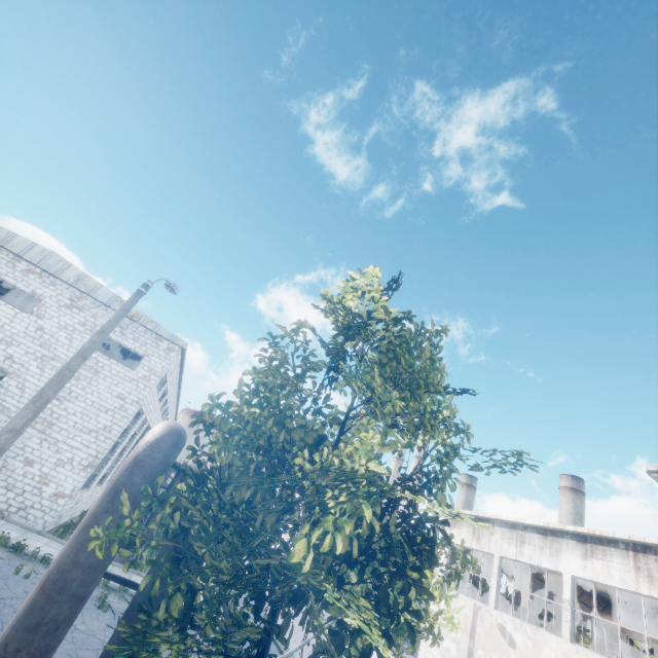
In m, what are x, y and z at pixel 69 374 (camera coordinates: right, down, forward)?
(-6.71, 1.18, 8.50)

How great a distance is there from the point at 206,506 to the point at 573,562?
838 inches

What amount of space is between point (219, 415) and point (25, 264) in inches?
956

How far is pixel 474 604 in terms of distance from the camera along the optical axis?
19141 mm

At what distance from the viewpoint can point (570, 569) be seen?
52.8 ft

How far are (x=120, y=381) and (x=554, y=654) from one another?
84.1ft

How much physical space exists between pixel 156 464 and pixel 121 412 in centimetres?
1740

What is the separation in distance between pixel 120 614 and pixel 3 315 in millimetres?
16481

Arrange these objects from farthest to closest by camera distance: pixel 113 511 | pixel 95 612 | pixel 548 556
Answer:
pixel 548 556
pixel 95 612
pixel 113 511

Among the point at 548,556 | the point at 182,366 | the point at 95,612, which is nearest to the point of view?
the point at 95,612

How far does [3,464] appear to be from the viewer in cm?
1605

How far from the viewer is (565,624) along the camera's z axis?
15.1 meters

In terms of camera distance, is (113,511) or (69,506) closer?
(113,511)

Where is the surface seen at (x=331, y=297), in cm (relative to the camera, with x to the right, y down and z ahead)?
(4, -54, 567)

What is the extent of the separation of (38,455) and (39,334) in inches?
258

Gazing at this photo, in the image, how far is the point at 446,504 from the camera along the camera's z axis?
4383 millimetres

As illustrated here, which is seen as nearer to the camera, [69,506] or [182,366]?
[69,506]

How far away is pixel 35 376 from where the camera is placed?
17.8 metres

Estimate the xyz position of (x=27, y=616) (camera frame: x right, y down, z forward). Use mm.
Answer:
(-3208, 3055, 3498)

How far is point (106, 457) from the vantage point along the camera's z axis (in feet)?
68.8

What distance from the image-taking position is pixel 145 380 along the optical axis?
19.8 m

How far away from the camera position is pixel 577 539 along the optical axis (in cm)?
1652

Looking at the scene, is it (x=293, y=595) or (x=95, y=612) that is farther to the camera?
(x=95, y=612)
